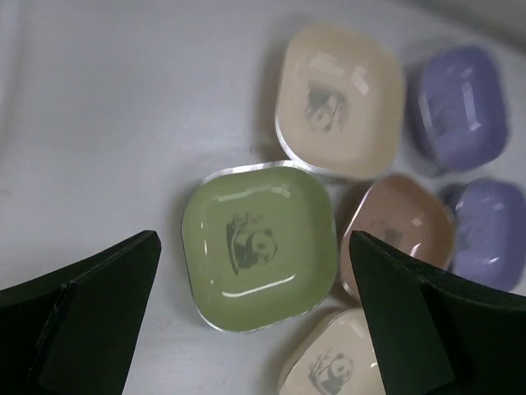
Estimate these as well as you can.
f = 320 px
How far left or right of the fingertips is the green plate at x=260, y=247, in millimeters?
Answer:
right 1 mm
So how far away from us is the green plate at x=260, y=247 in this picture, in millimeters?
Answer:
318 mm
